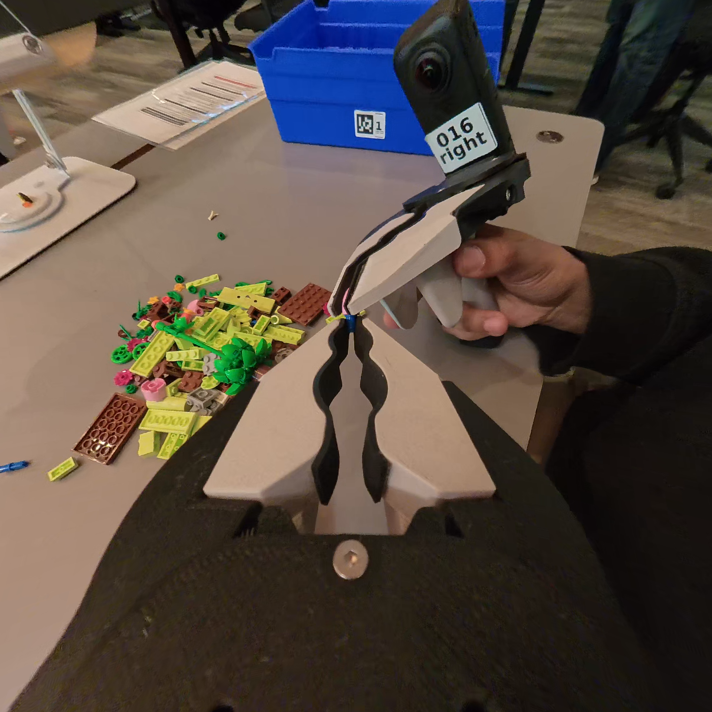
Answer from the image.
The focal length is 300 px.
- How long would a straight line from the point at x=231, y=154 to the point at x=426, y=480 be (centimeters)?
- Around 51.7 cm.
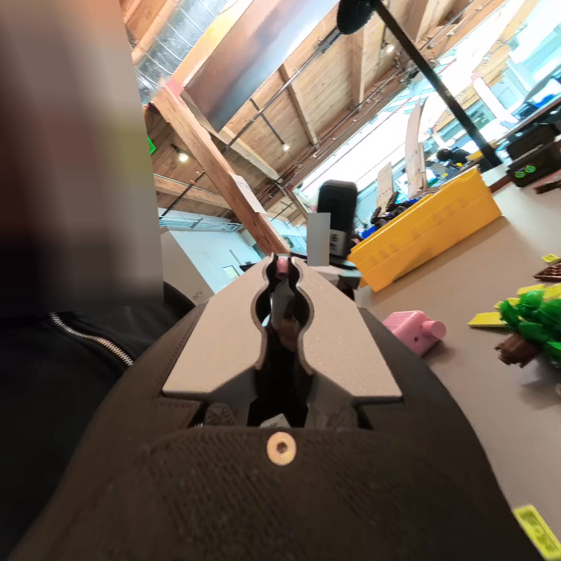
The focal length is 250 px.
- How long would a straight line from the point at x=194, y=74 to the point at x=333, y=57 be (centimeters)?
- Around 296.7 cm.
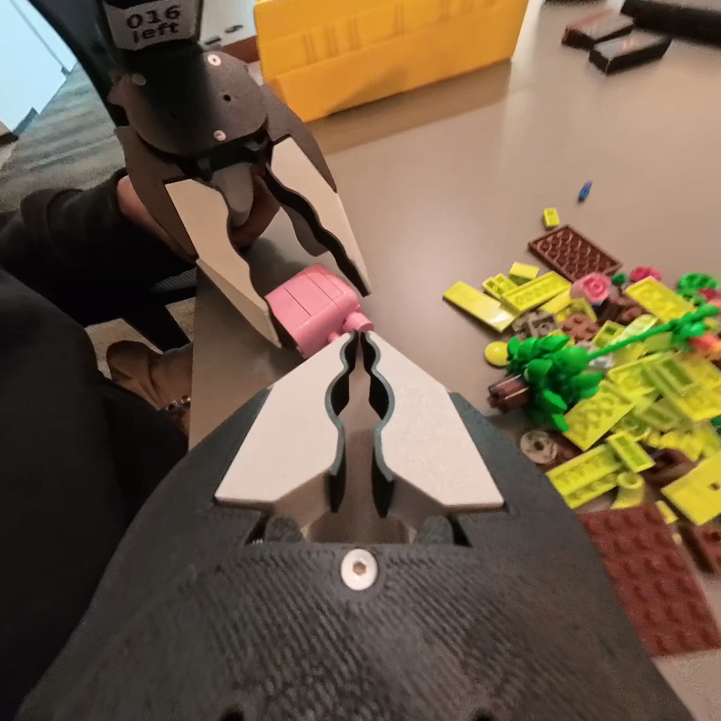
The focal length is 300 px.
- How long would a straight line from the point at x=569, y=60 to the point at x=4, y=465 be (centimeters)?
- Around 56.9 cm.
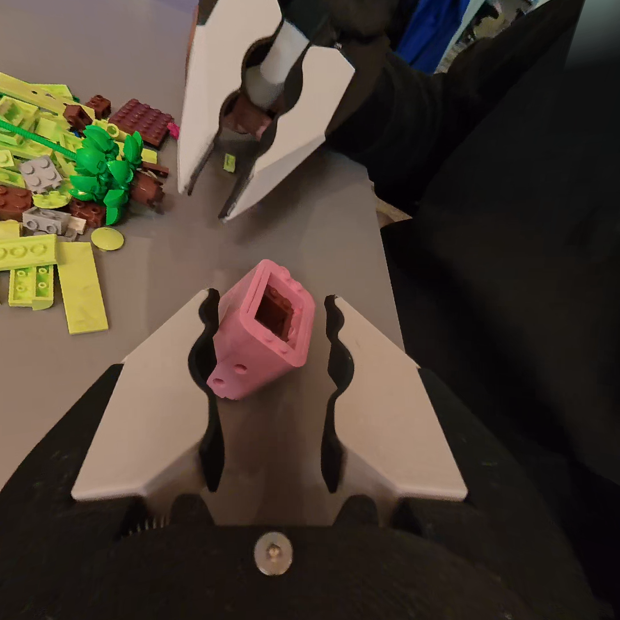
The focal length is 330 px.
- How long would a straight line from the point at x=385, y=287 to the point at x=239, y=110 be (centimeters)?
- Around 16.0 cm.
